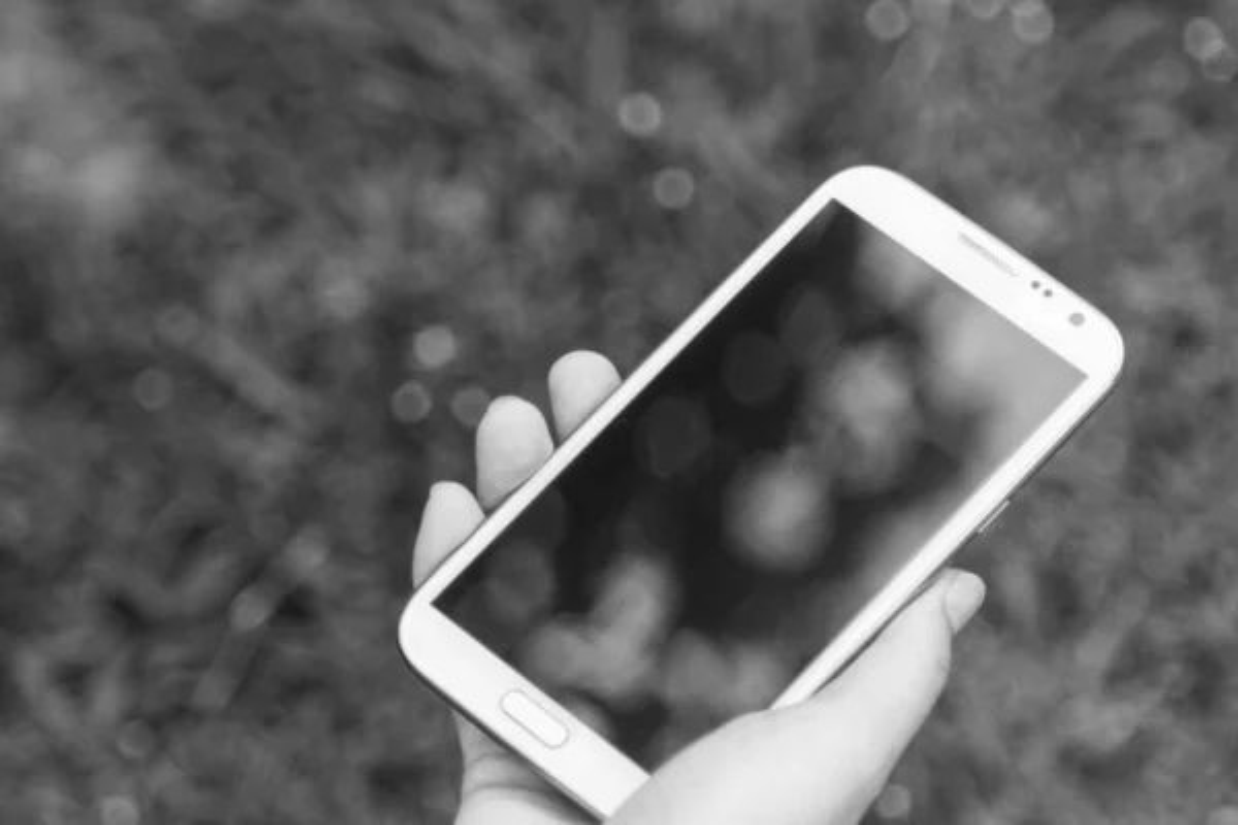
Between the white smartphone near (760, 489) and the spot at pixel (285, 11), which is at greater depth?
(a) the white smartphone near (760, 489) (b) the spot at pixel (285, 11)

(b)

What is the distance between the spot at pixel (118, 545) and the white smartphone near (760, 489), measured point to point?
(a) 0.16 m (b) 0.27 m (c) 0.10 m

(a)

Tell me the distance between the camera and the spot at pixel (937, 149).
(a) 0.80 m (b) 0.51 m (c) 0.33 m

(b)

